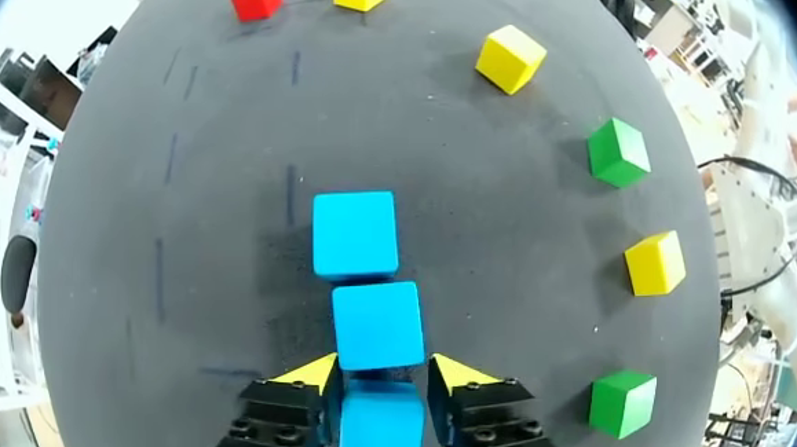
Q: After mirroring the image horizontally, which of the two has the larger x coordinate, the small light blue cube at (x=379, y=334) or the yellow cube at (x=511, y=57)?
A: the small light blue cube
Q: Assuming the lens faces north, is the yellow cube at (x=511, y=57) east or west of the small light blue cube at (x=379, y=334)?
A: east
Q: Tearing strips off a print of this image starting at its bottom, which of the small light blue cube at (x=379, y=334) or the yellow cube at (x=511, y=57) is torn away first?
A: the small light blue cube
